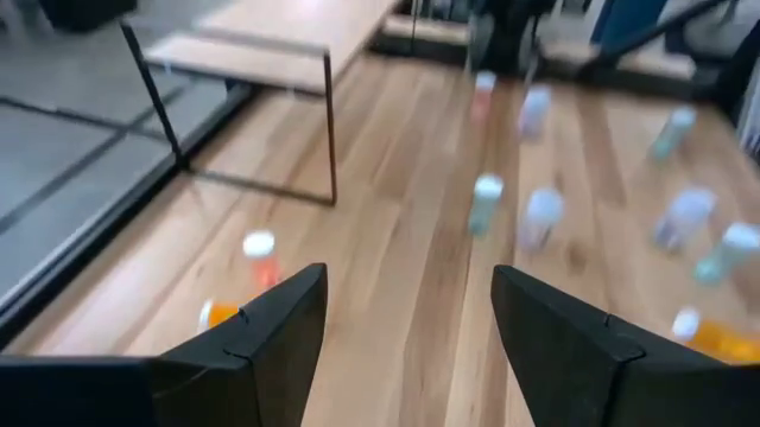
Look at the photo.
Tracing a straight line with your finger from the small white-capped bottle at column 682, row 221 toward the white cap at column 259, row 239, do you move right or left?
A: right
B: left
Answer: B
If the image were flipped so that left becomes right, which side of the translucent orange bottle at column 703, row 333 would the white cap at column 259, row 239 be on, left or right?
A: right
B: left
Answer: A
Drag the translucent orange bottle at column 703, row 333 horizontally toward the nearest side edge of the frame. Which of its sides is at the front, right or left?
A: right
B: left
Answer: A
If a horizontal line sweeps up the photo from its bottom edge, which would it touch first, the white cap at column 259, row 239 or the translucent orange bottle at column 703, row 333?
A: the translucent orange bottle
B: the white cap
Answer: A
